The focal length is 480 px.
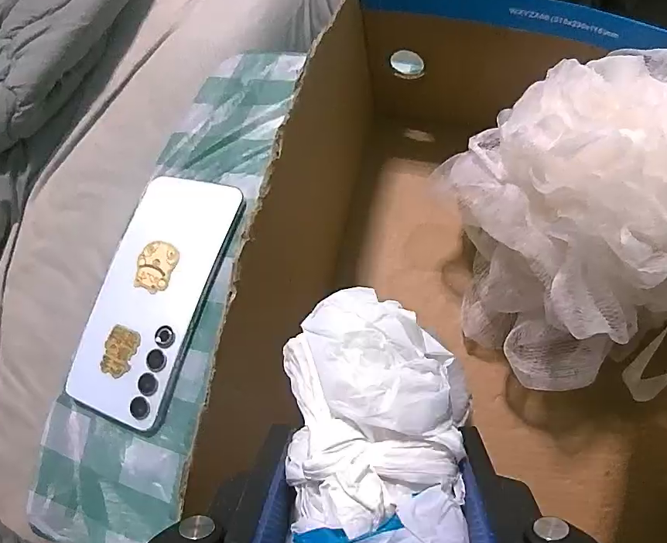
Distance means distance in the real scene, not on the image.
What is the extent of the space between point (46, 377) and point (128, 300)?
402 millimetres

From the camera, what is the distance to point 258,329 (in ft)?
0.554

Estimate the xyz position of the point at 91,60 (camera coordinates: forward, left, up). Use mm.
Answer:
(756, 462, 407)

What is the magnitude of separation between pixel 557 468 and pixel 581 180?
145mm

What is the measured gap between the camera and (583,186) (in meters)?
0.151

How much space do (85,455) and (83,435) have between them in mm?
12

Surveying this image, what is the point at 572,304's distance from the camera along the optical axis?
162 millimetres

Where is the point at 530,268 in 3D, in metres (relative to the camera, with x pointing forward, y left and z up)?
(0.184, -0.081, 0.002)

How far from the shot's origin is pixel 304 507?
3.36 inches

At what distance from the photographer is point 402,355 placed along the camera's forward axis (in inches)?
3.86

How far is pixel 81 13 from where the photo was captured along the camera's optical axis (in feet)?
2.143

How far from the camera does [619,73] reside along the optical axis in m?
0.155

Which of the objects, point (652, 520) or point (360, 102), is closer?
point (652, 520)

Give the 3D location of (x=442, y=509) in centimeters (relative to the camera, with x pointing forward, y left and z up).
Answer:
(8.3, -2.1, -4.7)

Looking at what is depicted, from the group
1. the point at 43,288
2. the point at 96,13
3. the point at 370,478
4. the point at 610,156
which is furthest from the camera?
the point at 96,13

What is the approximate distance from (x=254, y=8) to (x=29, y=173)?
50.4cm

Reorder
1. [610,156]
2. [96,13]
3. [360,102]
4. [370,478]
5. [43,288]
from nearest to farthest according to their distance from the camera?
[370,478]
[610,156]
[360,102]
[43,288]
[96,13]

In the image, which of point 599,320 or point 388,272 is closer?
point 599,320

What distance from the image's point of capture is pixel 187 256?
0.283m

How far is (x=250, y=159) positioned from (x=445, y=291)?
0.511 feet

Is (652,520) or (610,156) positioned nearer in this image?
(610,156)

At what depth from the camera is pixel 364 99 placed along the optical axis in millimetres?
271

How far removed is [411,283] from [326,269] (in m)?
0.049
